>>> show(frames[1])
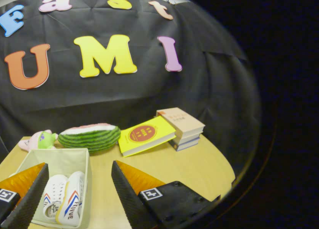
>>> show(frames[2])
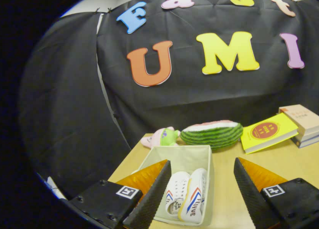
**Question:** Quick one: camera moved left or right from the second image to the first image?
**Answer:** right

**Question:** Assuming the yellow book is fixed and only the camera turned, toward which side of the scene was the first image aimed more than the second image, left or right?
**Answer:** right

